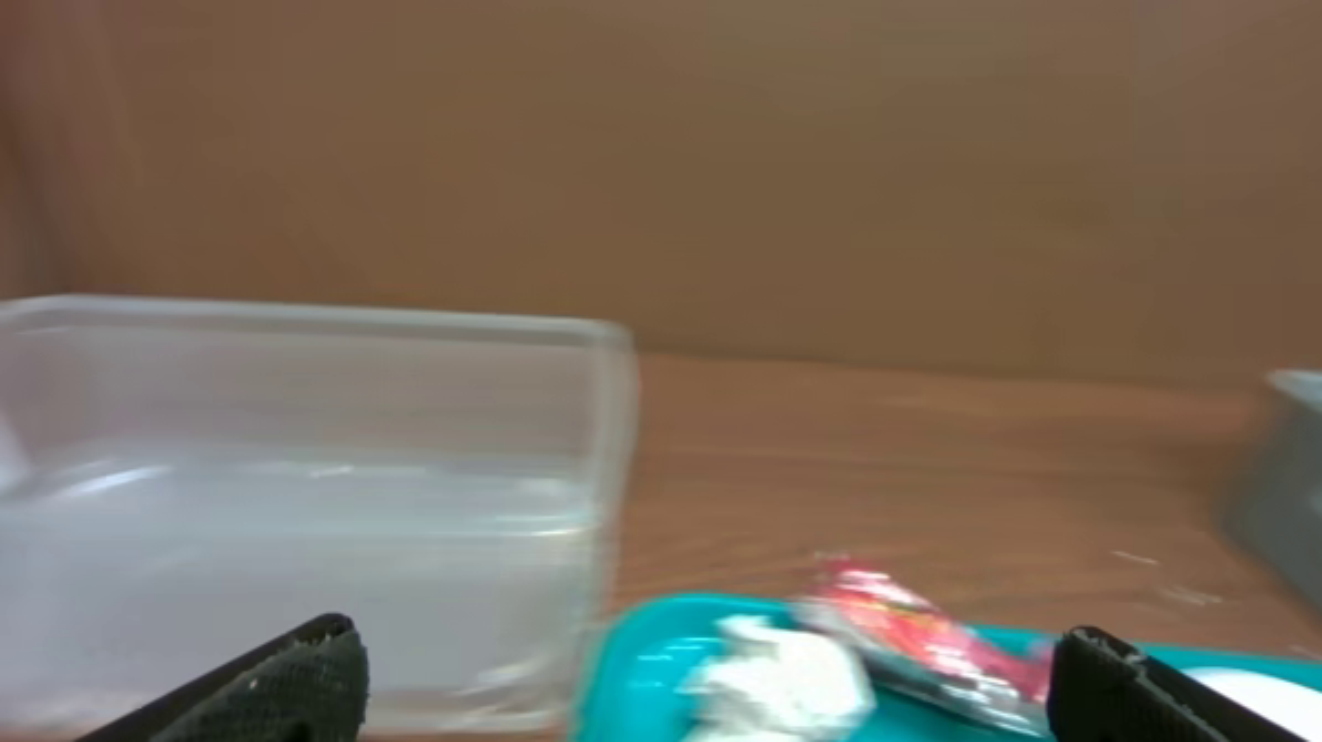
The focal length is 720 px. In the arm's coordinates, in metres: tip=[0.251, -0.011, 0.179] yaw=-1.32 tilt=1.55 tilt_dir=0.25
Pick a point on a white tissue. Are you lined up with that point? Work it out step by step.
White tissue: at (785, 696)
Going straight down, the gripper lands: below the picture
Gap right in the picture ≈ 0.044 m
Gap up in the picture ≈ 0.129 m
Picture right, in the arm's axes = (cos(yaw), sin(yaw)) = (cos(-1.32), sin(-1.32)) = (0.248, -0.969)
Picture up, in the arm's axes = (-sin(yaw), cos(yaw)) = (0.969, 0.248)
Move = gap right × picture right + gap up × picture up = 0.044 × (0.248, -0.969) + 0.129 × (0.969, 0.248) = (0.136, -0.011) m
New position = tip + move = (0.251, -0.011) + (0.136, -0.011) = (0.387, -0.022) m
Distance to move = √(0.136² + (-0.011)²) = 0.136 m
Lined up (within 0.02 m)? 0.136 ≥ 0.02, so no
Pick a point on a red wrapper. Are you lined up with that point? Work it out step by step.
Red wrapper: at (933, 661)
Going straight down, the gripper lands: below the picture
Gap right in the picture ≈ 0.110 m
Gap up in the picture ≈ 0.152 m
Picture right, in the arm's axes = (cos(yaw), sin(yaw)) = (cos(-1.32), sin(-1.32)) = (0.248, -0.969)
Picture up, in the arm's axes = (-sin(yaw), cos(yaw)) = (0.969, 0.248)
Move = gap right × picture right + gap up × picture up = 0.110 × (0.248, -0.969) + 0.152 × (0.969, 0.248) = (0.175, -0.069) m
New position = tip + move = (0.251, -0.011) + (0.175, -0.069) = (0.426, -0.080) m
Distance to move = √(0.175² + (-0.069)²) = 0.188 m
Lined up (within 0.02 m)? 0.188 ≥ 0.02, so no
